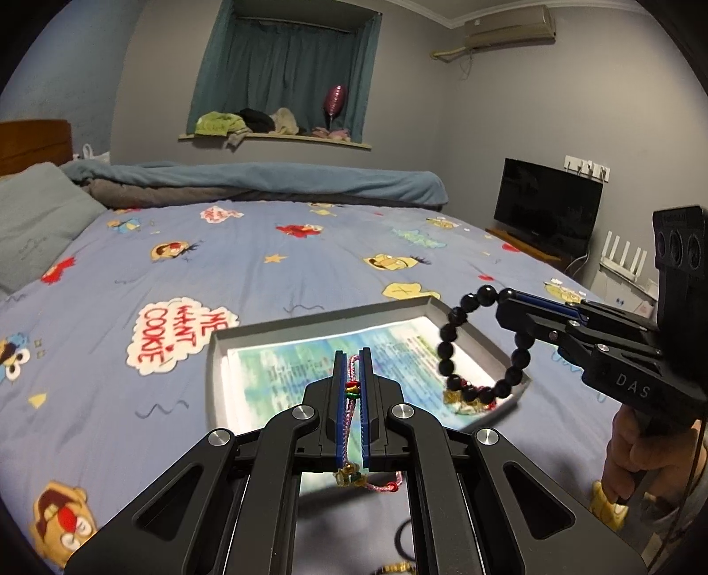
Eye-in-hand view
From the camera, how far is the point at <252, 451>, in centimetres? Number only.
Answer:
6.6
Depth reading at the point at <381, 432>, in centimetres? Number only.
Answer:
7.4
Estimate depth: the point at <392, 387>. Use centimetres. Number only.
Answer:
9.6
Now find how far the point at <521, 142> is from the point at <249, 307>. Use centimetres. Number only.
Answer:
203.1
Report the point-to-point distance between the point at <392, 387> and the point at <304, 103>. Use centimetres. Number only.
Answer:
297.8
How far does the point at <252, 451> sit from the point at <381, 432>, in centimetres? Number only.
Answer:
3.9
